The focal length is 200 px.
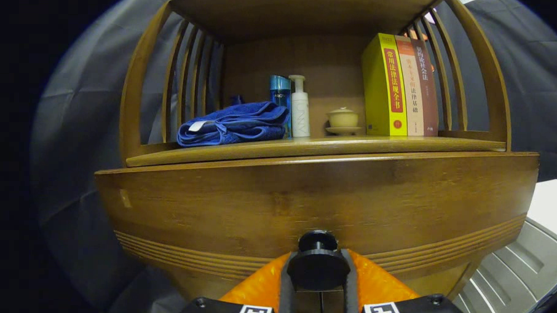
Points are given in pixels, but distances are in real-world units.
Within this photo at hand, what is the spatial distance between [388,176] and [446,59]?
0.439 m

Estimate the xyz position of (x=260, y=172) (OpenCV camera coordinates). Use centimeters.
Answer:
(-1.4, 1.5, 16.2)

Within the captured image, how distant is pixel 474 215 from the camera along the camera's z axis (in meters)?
0.129

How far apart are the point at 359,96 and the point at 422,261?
52.8 cm

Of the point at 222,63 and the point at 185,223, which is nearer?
the point at 185,223

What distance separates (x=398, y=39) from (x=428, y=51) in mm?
88

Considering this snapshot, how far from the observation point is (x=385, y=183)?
0.148 metres

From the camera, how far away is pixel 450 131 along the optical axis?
29.8 centimetres

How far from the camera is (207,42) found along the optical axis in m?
0.470

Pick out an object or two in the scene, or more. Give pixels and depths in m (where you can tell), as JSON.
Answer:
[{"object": "folded blue towel", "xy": [233, 124], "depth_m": 0.325}, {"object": "saucer", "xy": [343, 131]}, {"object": "white pump bottle", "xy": [299, 107], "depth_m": 0.532}, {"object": "round dark knob", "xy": [318, 263], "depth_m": 0.106}, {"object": "blue bottle", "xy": [280, 92], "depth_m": 0.509}, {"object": "countertop", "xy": [449, 144]}]

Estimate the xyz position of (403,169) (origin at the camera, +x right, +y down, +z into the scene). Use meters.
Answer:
(0.103, 0.010, 0.144)

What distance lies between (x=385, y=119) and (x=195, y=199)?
0.400 meters

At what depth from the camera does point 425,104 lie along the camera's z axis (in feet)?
1.131

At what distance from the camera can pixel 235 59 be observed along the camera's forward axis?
0.605 meters

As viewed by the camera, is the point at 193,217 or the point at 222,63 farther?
the point at 222,63

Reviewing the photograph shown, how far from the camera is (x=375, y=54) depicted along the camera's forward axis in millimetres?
395

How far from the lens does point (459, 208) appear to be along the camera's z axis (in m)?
0.134
